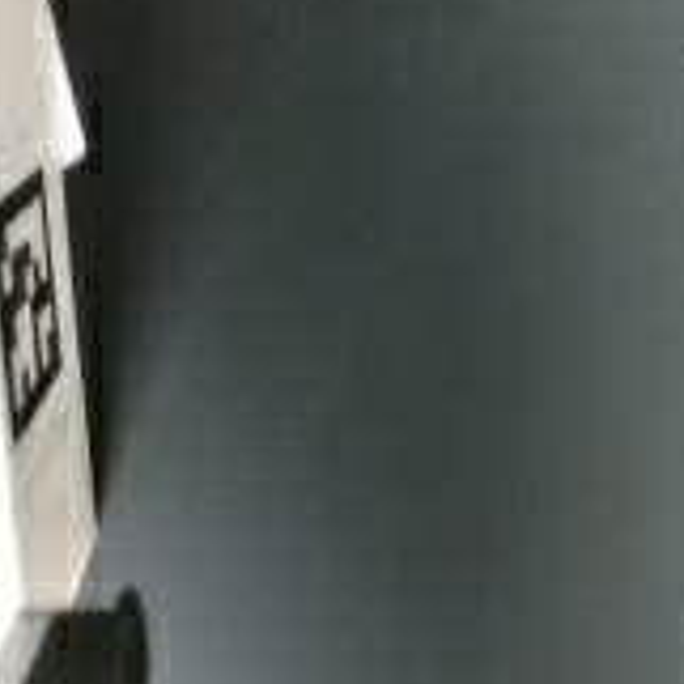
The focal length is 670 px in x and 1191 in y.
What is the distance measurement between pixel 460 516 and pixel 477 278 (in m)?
0.028

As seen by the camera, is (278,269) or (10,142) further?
(278,269)

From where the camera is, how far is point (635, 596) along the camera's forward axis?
13.7cm

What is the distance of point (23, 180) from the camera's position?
102mm

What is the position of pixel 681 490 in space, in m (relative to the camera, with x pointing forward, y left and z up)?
(0.133, -0.069, -0.017)

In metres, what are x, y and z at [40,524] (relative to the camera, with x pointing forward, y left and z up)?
(0.105, 0.045, -0.015)

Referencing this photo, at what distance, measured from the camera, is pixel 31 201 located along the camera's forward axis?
10.5 cm

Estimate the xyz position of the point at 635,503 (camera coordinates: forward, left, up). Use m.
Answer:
(0.133, -0.059, -0.018)

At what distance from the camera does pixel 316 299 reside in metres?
0.123

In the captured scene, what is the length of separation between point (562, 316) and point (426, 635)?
0.149 feet

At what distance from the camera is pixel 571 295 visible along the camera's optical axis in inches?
4.93

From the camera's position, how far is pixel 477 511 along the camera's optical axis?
0.132 meters

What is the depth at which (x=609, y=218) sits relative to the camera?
0.123m

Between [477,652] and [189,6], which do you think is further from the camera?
[477,652]

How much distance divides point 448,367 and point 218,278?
0.044 metres

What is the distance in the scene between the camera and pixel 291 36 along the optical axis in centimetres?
11.5

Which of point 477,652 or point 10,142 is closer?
point 10,142

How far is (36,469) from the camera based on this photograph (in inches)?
4.09

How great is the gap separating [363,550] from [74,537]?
0.170ft
